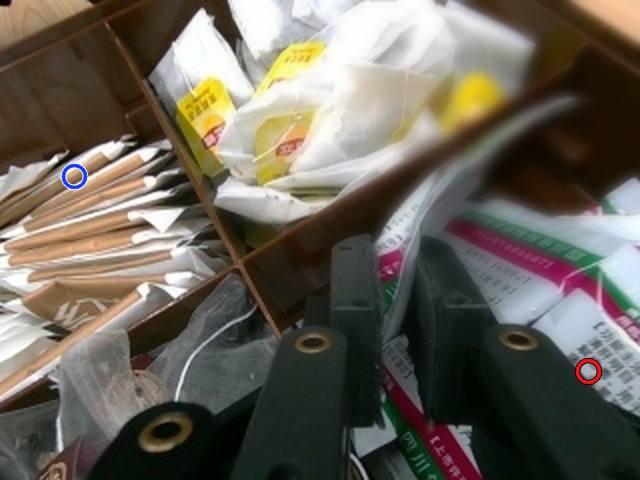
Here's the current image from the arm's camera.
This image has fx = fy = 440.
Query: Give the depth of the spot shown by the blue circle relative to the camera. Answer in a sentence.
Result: The camera sees the spot shown by the blue circle at a depth of 169 millimeters.
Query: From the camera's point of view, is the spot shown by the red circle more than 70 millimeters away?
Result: yep
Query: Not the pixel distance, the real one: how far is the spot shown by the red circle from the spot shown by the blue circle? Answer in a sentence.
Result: The spot shown by the red circle and the spot shown by the blue circle sit about 177 millimeters from each other.
